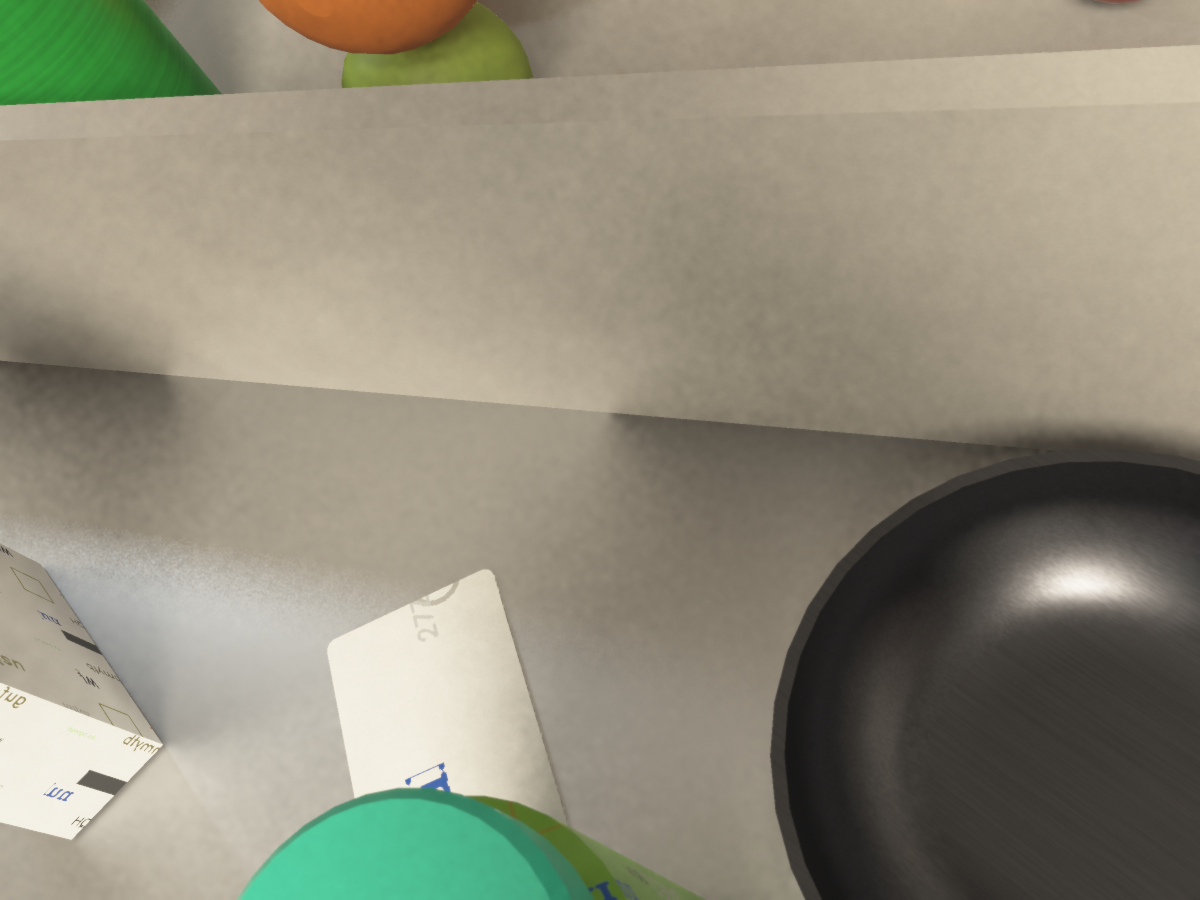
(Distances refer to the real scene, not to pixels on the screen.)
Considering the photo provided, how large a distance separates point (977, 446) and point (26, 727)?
0.836ft

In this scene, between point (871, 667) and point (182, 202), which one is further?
point (182, 202)

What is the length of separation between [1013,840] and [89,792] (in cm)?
24.5

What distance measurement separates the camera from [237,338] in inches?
13.96

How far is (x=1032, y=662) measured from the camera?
0.254 meters

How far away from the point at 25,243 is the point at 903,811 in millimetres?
291

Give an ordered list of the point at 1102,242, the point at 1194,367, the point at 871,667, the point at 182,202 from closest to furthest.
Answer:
1. the point at 1102,242
2. the point at 1194,367
3. the point at 871,667
4. the point at 182,202

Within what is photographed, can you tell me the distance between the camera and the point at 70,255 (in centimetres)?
33.3

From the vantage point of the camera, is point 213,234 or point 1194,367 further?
point 213,234

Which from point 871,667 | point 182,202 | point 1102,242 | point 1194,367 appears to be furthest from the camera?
point 182,202

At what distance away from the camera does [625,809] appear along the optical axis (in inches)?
10.73

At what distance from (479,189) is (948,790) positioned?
168mm

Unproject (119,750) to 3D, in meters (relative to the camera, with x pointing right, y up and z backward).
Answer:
(-0.135, -0.085, -0.314)

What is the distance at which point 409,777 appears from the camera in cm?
29.4

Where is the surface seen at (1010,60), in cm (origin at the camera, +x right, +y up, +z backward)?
(6.9, 6.6, -18.8)

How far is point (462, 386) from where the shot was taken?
1.119 ft

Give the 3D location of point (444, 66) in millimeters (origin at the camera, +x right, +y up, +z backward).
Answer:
(-47, 117, -339)

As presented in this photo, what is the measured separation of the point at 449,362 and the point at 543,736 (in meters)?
0.111

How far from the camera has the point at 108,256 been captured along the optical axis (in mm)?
326

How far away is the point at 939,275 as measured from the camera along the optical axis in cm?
22.9

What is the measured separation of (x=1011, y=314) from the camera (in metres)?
0.234

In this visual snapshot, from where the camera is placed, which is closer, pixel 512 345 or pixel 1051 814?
pixel 1051 814

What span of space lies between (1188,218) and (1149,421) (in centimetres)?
7.3
